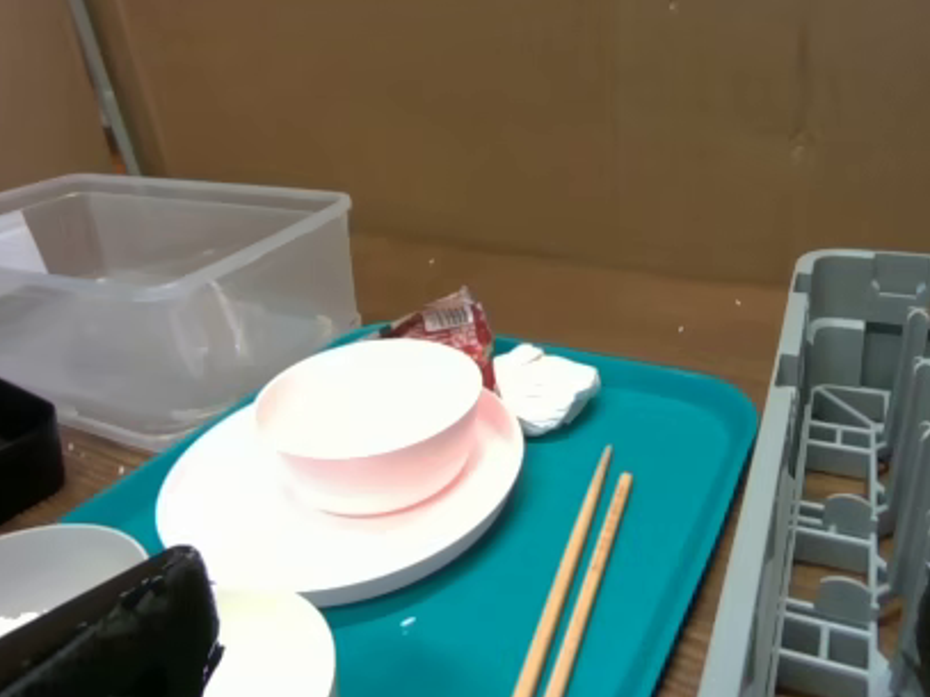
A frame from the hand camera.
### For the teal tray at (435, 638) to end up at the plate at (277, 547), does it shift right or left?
left

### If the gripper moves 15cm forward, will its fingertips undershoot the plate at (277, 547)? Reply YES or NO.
YES

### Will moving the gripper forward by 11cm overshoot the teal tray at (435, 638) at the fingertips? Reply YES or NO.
NO

